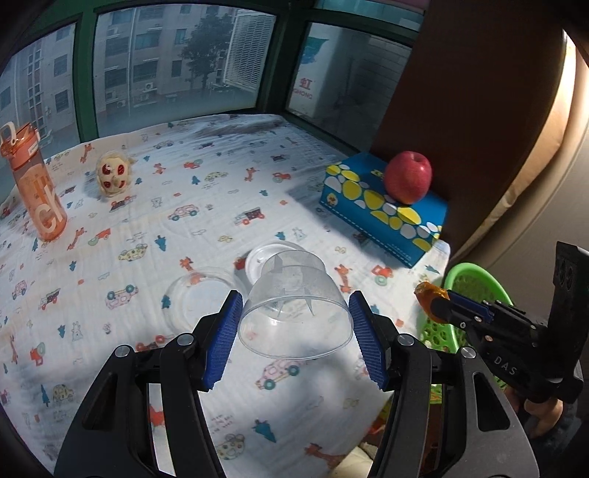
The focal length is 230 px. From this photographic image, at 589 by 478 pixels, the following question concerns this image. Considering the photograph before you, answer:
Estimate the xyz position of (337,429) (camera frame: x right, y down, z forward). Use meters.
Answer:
(0.045, 0.209, 0.179)

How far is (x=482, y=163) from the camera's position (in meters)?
0.311

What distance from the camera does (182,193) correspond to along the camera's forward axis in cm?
37.6

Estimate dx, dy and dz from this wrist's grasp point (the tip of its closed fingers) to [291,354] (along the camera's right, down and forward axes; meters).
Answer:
(-0.003, 0.046, 0.012)

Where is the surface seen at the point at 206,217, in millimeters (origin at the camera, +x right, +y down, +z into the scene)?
(-147, -33, 351)

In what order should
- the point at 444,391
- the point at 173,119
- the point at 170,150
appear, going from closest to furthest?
the point at 444,391
the point at 170,150
the point at 173,119

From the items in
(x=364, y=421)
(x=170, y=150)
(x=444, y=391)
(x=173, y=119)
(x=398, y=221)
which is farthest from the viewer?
(x=173, y=119)

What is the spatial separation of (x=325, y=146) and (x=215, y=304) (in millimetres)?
551

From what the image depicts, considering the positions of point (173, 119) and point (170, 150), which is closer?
point (170, 150)

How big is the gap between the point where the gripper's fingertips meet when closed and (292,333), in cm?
4.0

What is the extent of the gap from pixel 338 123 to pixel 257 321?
3.572 ft

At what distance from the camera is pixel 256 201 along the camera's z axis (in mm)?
405

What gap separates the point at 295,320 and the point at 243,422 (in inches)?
5.58

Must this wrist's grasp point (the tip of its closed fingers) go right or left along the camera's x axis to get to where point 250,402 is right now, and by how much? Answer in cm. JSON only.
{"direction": "left", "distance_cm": 4.8}

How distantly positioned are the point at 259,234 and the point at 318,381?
0.230 metres

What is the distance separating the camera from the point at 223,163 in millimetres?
467

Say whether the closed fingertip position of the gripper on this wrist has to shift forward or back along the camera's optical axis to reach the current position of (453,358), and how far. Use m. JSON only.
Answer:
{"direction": "back", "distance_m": 0.069}

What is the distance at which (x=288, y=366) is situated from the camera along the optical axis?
22.7 cm

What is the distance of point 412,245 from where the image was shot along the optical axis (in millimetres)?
339

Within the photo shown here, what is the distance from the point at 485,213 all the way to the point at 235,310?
492 millimetres

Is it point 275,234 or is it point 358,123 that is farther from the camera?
point 358,123

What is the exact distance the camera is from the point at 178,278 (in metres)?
0.269

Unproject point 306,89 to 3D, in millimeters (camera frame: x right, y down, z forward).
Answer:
(45, -671, 870)

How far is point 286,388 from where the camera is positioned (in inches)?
8.19

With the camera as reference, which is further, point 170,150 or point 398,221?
point 170,150

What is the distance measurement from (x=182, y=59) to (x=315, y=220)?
0.566 metres

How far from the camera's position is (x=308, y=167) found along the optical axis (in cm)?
52.9
